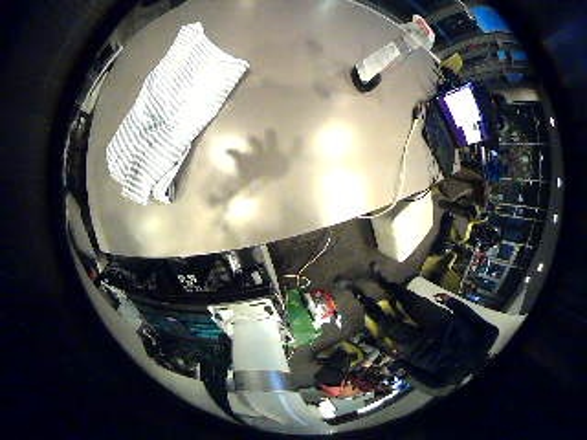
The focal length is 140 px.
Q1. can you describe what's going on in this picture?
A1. it's a round fisheye view of a shiny pale table with a few things on it, in a cluttered room with screens, cables and other gear around.

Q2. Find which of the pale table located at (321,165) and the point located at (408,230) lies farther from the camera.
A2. The point located at (408,230)

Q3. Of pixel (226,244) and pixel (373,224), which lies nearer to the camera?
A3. Pixel (226,244)

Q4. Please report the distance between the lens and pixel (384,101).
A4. 34.4 cm

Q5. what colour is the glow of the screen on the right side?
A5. it's mostly purple with some white.

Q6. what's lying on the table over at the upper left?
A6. it's a folded piece of striped cloth.

